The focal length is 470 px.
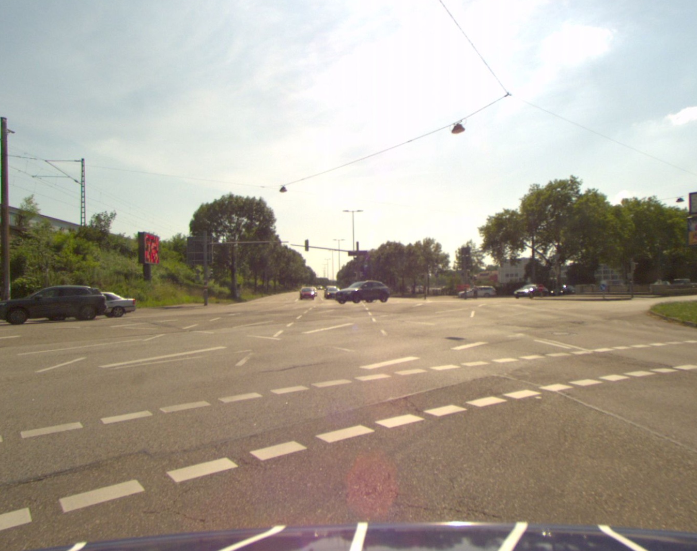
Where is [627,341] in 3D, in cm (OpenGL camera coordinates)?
(752, -177, -1232)

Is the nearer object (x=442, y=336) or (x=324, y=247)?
(x=442, y=336)

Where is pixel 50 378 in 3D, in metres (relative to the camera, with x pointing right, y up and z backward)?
(-5.32, -1.85, -8.57)

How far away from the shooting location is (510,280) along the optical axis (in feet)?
223

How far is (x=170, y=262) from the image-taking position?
65.2 metres

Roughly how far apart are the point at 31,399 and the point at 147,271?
127 ft

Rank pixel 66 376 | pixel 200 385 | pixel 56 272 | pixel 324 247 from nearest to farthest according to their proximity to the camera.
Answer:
1. pixel 200 385
2. pixel 66 376
3. pixel 56 272
4. pixel 324 247

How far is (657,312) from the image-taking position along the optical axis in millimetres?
20455

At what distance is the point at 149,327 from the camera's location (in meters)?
17.8

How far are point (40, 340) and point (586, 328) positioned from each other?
17368 mm

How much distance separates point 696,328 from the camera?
15.4m

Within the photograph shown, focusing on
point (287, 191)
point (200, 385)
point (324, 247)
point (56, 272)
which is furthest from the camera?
point (324, 247)

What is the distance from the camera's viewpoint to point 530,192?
249ft

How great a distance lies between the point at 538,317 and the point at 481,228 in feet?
190

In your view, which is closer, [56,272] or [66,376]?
[66,376]

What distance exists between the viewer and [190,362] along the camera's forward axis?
9.92 meters

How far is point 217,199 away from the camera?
5724 cm

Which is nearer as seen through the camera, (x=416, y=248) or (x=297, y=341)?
(x=297, y=341)

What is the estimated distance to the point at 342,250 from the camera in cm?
4974

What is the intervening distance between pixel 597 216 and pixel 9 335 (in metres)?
69.6

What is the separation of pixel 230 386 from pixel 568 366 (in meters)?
6.29

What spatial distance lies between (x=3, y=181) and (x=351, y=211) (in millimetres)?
33662

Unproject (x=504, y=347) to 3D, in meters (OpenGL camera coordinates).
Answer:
(3.81, -1.76, -11.25)
